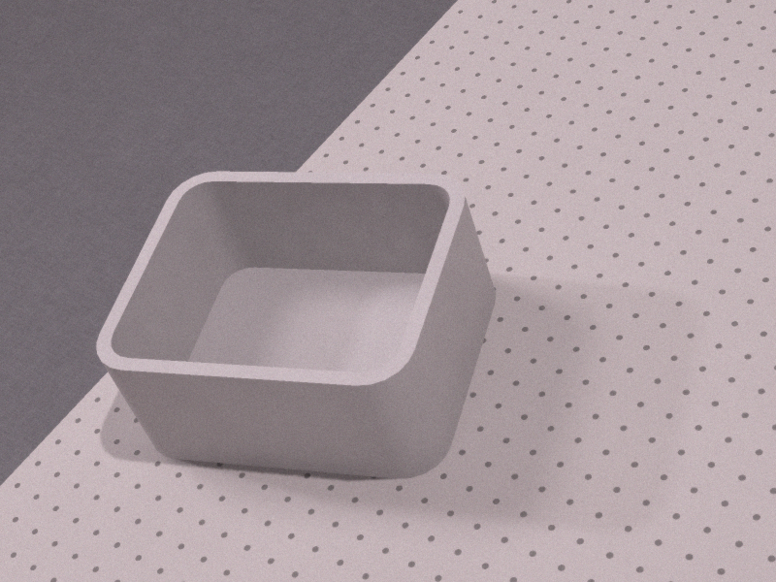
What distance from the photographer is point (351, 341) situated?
0.476 m

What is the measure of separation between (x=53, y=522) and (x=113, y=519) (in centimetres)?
1.9

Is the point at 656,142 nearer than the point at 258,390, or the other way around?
the point at 258,390

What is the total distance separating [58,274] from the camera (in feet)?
5.481

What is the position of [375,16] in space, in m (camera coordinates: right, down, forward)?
(-0.014, -0.327, 1.834)

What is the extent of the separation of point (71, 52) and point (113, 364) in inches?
62.19

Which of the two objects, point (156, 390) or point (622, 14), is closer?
point (156, 390)

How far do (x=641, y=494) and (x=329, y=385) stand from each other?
8.9cm

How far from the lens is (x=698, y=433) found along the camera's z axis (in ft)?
1.389

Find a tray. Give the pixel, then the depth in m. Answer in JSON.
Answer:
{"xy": [307, 309], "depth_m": 0.490}

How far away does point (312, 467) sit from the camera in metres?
0.448

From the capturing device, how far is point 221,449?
455 mm

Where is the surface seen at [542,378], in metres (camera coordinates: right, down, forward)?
(0.045, 0.026, 0.451)

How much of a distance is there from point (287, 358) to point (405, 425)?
0.224 feet

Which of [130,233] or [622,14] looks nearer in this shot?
[622,14]

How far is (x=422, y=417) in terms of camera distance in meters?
0.425

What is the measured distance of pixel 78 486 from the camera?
0.470 metres

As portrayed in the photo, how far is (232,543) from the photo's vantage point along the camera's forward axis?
440 mm
